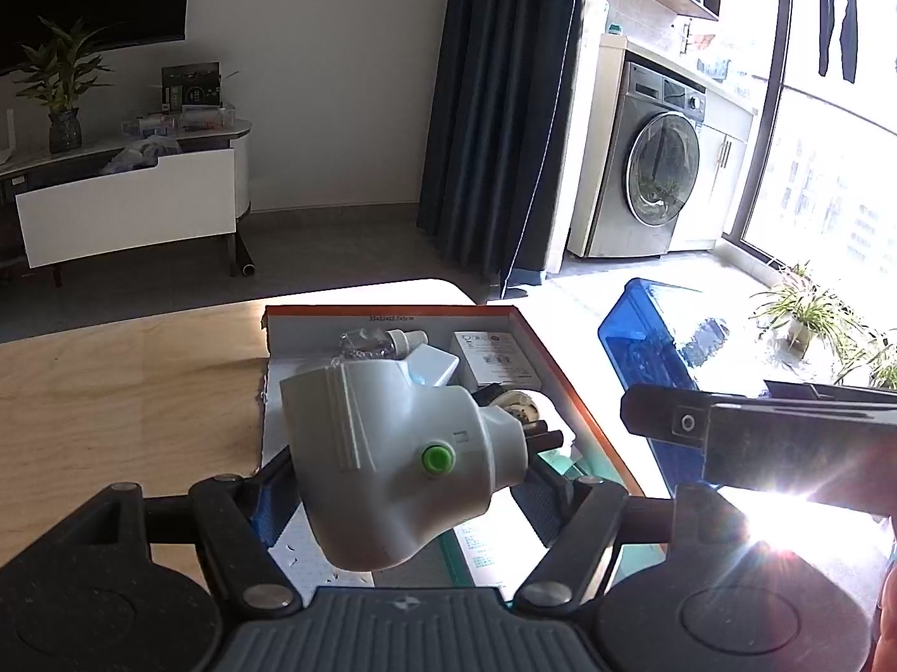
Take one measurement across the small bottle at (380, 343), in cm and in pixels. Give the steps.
True size ≈ 7.7 cm
Opposite edges: (340, 343), (427, 343)
Size in the image = 427 - 340 = 87 px
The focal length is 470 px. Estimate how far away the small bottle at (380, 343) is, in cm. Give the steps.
Depth = focal length · true size / size in the image = 470 · 7.7 / 87 = 41.6 cm
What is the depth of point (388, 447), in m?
0.112
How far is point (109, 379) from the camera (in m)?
0.359
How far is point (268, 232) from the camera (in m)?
1.657
